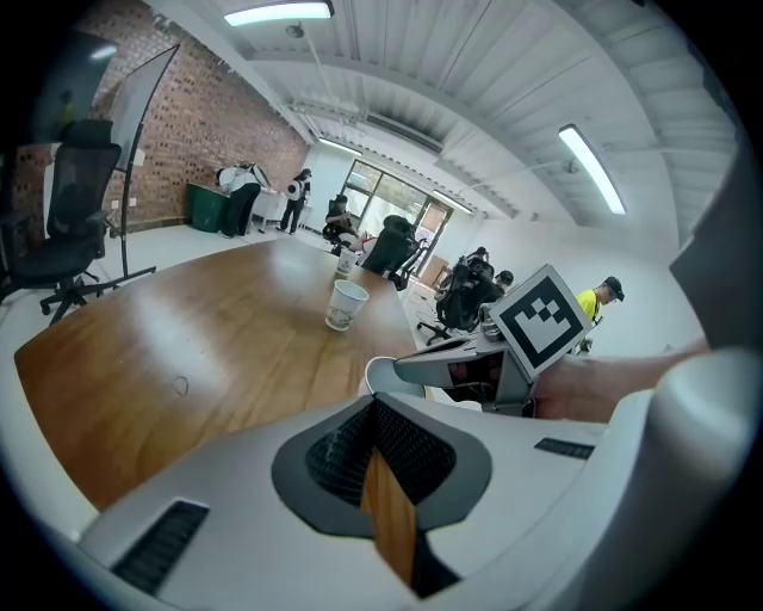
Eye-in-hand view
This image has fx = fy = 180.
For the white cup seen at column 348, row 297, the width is 6.1 cm.
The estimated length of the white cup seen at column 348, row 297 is 10.4 cm.
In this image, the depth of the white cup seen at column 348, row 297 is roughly 33.3 cm.
